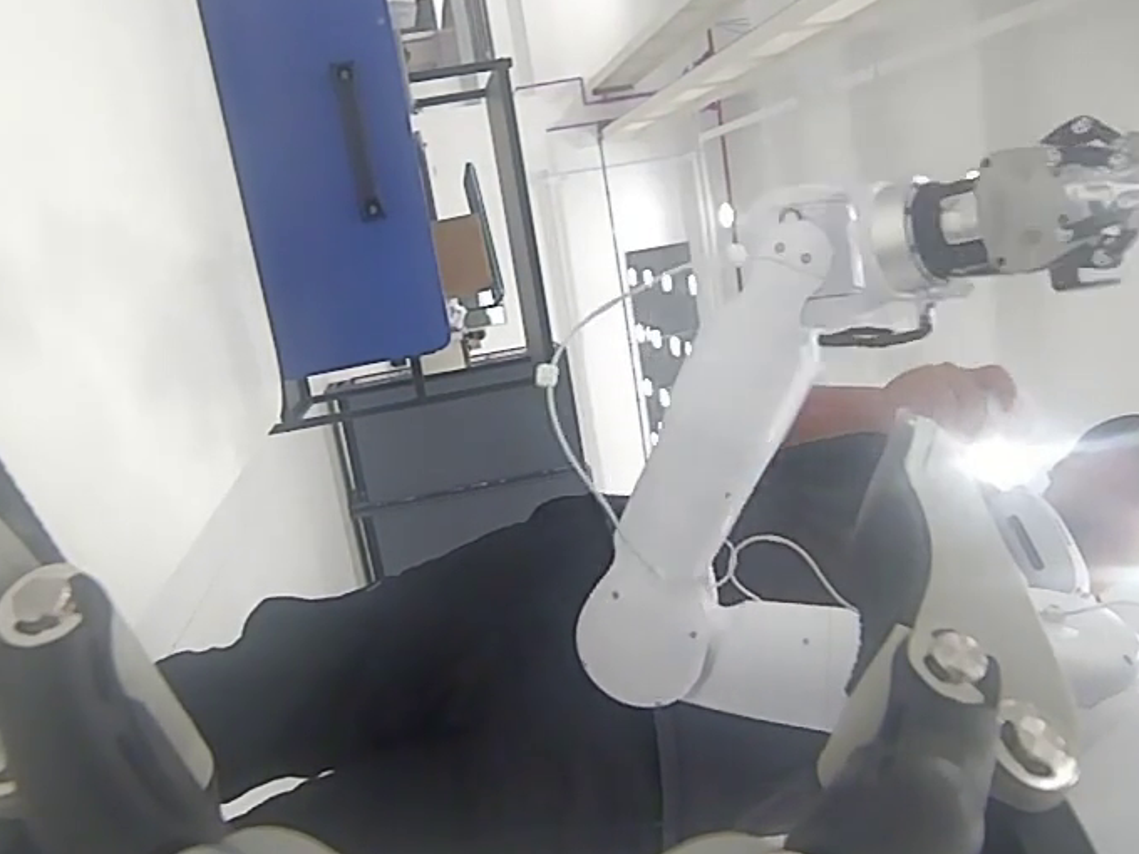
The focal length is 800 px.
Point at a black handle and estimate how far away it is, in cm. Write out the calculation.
Position in the image: (340, 72)
Edge pixels: (340, 63), (374, 220)
Apparent size = √((374 - 340)² + (220 - 63)²) = 161 px
Actual size ≈ 13.7 cm
Depth = focal length × actual size / apparent size = 800 × 13.7 / 161 = 68.1 cm
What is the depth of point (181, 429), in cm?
39.8
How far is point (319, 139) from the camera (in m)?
0.691
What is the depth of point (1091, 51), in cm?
481.0
